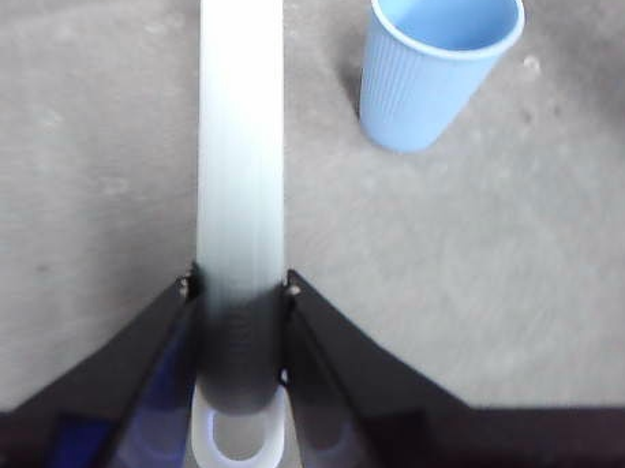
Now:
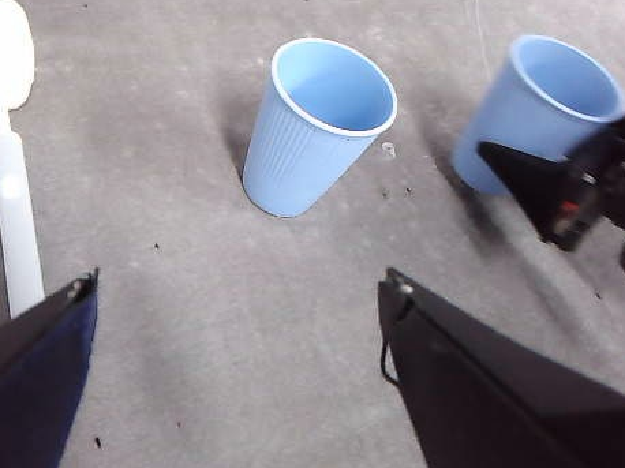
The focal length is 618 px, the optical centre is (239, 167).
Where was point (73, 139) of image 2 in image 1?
[186, 94]
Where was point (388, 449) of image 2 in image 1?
[529, 394]
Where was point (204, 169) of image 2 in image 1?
[317, 111]
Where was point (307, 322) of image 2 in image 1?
[434, 262]
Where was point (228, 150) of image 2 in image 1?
[344, 87]
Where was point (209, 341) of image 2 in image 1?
[328, 285]
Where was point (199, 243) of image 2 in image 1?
[315, 187]
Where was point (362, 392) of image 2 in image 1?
[498, 334]
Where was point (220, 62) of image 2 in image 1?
out of view
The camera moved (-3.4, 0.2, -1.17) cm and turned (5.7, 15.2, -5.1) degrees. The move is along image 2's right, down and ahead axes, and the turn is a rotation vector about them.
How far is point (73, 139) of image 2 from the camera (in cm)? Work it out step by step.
Same point in image 1: (186, 94)
Lens distortion: small
Without the rotation = (186, 94) rotated by (-5.7, -15.2, 5.1) degrees = (18, 141)
Shift in x = 18 − 73 = -55 px
Pixels from centre = 18 − 239 = -221 px
Depth = (focal length × move right − pixels from centre × move ahead) / shift = (618 × (-3.4) − (-221) × (-1.17)) / (-55) = (-2101.2 − 258.57) / (-55) = -2359.77 / (-55) = 42.9 cm
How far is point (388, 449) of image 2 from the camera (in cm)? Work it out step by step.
Same point in image 1: (529, 394)
Lens distortion: small
Without the rotation = (529, 394) rotated by (-5.7, -15.2, 5.1) degrees = (333, 463)
Shift in x = 333 − 388 = -55 px
Pixels from centre = 333 − 239 = 94 px
Depth = (focal length × move right − pixels from centre × move ahead) / shift = (618 × (-3.4) − 94 × (-1.17)) / (-55) = (-2101.2 − (-109.98)) / (-55) = -1991.22 / (-55) = 36.2 cm
